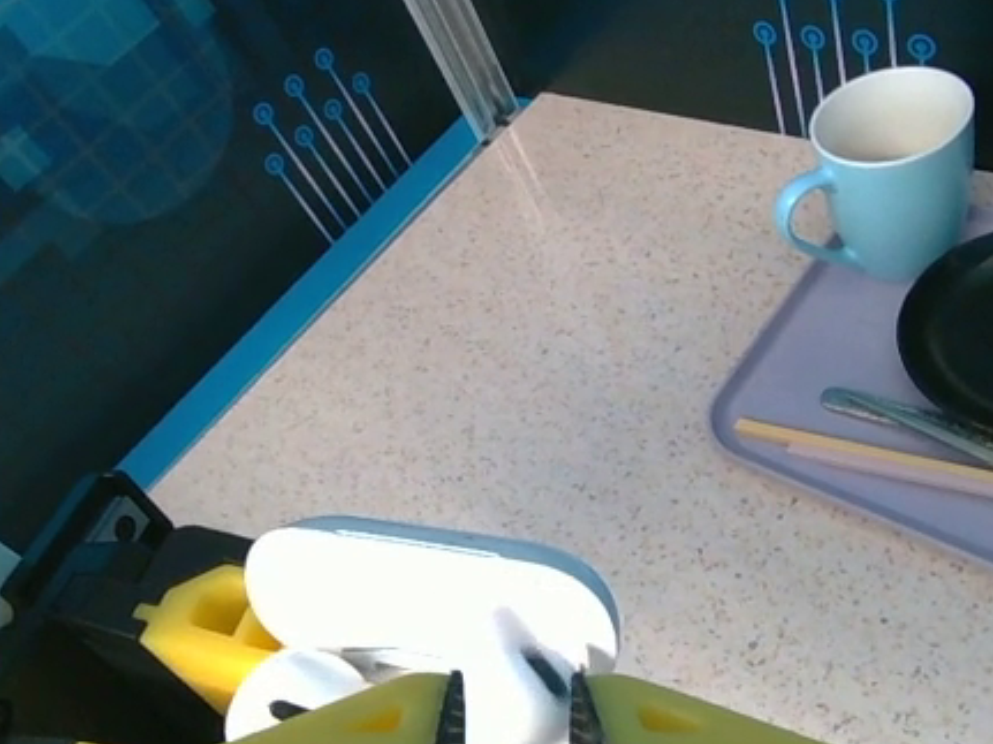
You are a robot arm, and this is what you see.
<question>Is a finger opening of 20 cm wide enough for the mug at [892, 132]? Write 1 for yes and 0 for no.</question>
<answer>1</answer>
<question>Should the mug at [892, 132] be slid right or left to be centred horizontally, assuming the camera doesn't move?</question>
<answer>left</answer>
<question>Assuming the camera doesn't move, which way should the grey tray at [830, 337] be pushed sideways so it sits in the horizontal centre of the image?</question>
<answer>left</answer>
